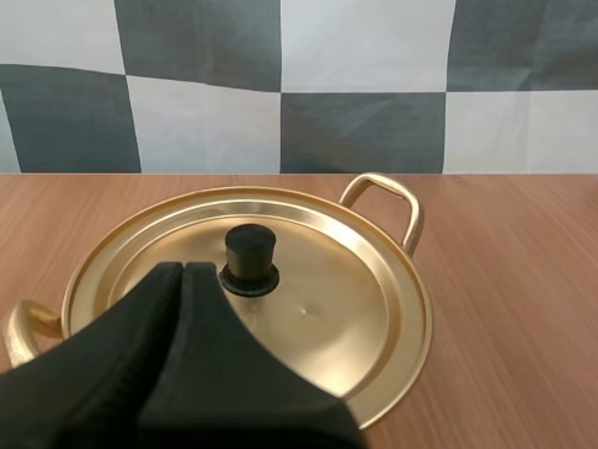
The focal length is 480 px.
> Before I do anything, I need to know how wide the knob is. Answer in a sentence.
The real-world width of the knob is close to 21 millimetres.
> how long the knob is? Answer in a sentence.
In real life, the knob is about 34 millimetres long.
